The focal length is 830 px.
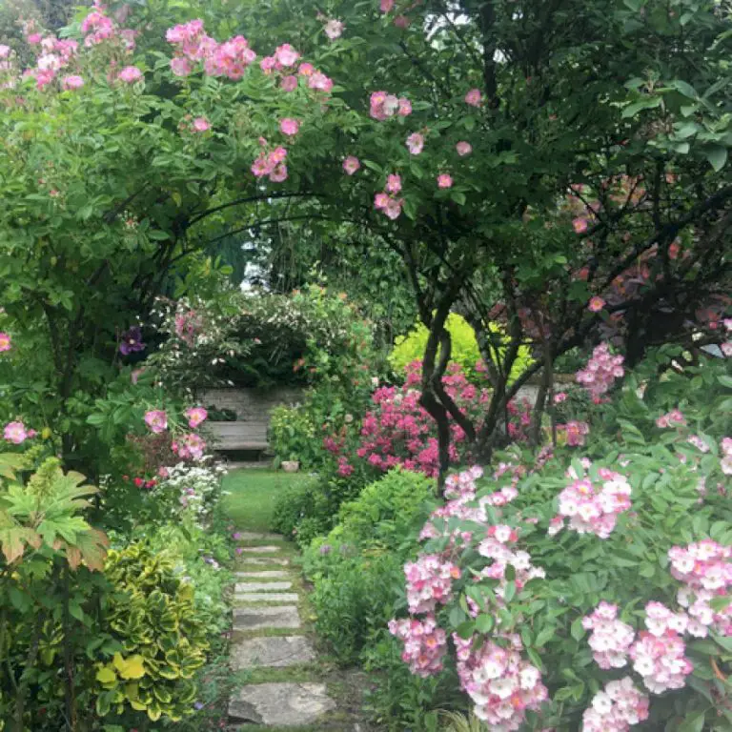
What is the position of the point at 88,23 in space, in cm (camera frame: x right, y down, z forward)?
(-79, -98, 235)

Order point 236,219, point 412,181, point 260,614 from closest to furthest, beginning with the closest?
point 412,181
point 236,219
point 260,614

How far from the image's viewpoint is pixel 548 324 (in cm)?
344

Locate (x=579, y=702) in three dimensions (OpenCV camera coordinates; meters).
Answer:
(0.53, 0.83, 2.03)

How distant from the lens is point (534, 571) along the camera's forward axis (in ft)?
6.69

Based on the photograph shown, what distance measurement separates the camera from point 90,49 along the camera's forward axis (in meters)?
2.35

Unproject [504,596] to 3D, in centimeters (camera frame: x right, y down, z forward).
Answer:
(33, 55, 196)

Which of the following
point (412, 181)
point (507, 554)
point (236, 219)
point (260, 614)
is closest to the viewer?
point (507, 554)

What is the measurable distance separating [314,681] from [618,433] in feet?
5.04

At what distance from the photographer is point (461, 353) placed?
9430 millimetres

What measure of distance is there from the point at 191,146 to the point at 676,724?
1868 mm

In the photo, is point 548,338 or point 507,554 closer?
point 507,554

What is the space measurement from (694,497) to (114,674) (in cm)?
173

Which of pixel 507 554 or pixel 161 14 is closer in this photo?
pixel 507 554

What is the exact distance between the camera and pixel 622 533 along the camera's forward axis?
2.01 metres

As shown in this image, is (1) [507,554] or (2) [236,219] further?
(2) [236,219]

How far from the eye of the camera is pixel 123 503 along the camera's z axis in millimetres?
2625

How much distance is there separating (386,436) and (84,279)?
153 inches

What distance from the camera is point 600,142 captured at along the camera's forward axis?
3.11 metres

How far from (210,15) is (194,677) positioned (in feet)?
7.54

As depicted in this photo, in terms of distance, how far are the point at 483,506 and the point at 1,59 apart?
6.17 ft

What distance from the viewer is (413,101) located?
2785mm

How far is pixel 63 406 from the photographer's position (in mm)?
2471
